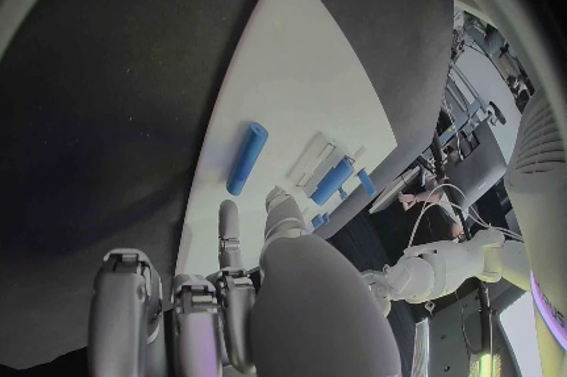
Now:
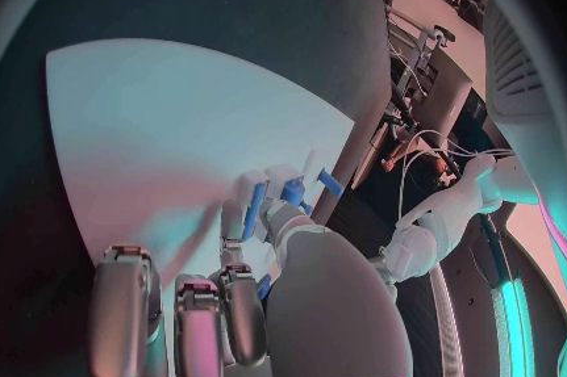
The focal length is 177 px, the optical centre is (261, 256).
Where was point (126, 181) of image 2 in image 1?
[270, 76]
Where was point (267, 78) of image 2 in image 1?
[362, 75]
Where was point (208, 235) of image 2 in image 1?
[280, 161]
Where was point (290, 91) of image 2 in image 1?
[369, 92]
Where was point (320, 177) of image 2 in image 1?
[359, 174]
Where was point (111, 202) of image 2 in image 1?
[254, 80]
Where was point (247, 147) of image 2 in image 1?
[332, 113]
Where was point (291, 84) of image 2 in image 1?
[371, 88]
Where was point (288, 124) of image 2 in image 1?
[359, 114]
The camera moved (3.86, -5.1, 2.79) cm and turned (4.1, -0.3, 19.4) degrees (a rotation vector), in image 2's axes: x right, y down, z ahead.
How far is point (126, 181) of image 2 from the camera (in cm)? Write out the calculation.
In image 1: (270, 76)
Lens distortion: too large to triangulate
Depth ~ 6.4 cm
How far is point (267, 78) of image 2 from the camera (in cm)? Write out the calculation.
In image 1: (362, 75)
Lens distortion: too large to triangulate
Depth ~ 8.9 cm
